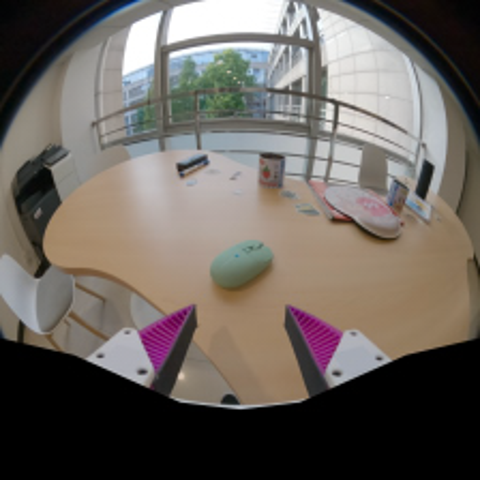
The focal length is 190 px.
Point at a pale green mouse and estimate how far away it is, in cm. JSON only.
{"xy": [243, 262], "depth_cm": 25.5}
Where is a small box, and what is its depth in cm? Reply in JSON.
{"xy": [271, 168], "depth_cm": 45.2}
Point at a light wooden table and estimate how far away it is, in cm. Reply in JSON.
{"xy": [151, 226], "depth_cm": 36.7}
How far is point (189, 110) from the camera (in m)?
1.467
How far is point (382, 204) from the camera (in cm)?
43.9
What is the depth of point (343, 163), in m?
1.590
